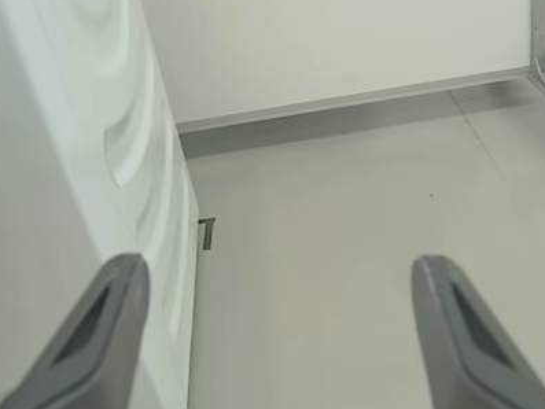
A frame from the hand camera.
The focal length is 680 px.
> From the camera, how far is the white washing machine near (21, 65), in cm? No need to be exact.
42
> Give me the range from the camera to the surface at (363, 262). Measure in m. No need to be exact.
0.85
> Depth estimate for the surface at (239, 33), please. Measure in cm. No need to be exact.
101
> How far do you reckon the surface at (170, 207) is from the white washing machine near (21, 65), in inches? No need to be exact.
14
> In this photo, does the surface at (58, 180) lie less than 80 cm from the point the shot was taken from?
yes
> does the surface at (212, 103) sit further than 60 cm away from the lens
yes
